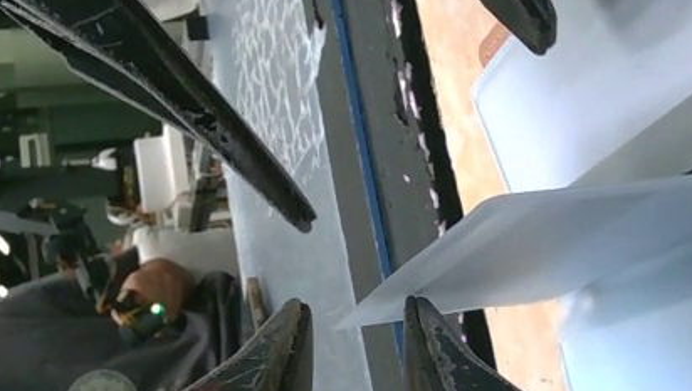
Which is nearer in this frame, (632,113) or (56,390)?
(632,113)

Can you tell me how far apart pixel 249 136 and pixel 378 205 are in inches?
8.05

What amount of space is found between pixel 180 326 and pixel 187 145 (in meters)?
0.300

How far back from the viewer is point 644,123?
0.139m

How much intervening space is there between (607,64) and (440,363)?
0.255 feet

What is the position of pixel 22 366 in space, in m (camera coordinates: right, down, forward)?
(-0.468, 0.249, 1.064)

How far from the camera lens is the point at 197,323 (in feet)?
3.814

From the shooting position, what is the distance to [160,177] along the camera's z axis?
1053mm

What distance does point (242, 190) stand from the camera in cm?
72.8

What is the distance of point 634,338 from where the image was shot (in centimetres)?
15.2

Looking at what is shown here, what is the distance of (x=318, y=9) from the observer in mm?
377

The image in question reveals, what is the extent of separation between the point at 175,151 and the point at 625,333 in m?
0.956

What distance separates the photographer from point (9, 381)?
3.437 feet

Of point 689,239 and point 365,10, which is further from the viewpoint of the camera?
point 365,10

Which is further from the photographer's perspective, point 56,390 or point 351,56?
point 56,390

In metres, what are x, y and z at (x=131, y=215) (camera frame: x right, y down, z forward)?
(-0.317, 0.031, 1.093)

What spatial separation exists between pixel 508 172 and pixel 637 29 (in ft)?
0.205

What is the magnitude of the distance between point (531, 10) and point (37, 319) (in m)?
1.121

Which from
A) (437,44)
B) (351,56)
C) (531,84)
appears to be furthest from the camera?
(351,56)

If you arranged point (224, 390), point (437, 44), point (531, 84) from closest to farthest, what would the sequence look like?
point (224, 390)
point (531, 84)
point (437, 44)

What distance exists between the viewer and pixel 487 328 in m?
0.246

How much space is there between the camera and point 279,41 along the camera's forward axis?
477 millimetres

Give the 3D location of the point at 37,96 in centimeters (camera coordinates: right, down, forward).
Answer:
(-214.2, -68.8, 515.9)
